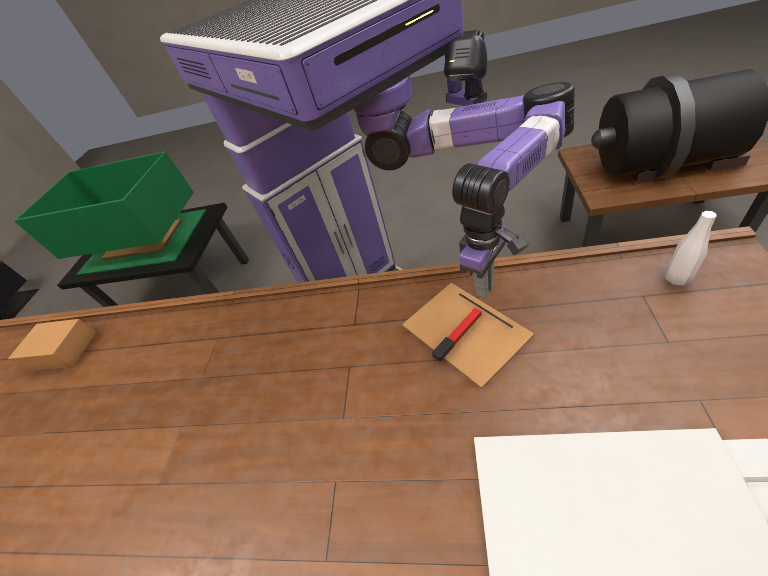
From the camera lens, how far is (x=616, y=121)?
168.2cm

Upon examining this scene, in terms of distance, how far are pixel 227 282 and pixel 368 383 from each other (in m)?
2.02

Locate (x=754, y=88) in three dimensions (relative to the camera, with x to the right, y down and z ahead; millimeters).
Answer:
(1459, -786, 1489)

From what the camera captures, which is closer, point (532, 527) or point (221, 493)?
point (532, 527)

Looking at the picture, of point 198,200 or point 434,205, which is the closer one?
point 434,205

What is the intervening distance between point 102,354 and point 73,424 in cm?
24.4

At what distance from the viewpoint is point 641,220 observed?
2193mm

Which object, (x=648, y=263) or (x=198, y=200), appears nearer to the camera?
(x=648, y=263)

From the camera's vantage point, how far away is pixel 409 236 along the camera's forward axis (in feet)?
8.38

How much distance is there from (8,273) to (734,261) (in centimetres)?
429.8

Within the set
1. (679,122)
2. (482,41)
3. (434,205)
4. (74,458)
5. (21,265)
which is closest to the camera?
(482,41)

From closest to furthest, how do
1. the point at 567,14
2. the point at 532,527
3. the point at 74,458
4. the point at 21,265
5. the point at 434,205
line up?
the point at 532,527 → the point at 74,458 → the point at 434,205 → the point at 21,265 → the point at 567,14

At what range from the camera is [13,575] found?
32.77 inches

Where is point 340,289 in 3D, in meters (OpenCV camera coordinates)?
(-0.139, 0.005, 1.207)

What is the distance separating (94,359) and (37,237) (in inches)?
52.41

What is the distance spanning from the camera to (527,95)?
0.81 meters

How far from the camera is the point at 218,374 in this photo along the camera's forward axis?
108.4 cm

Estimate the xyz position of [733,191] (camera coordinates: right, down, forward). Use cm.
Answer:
(149.5, -41.3, 161.7)

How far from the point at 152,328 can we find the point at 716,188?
231.8 cm

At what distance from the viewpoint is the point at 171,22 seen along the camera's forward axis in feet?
16.28

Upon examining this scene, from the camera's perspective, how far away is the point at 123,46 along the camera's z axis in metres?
5.20

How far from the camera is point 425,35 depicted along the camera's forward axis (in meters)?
0.84

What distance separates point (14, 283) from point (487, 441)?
382.8 cm
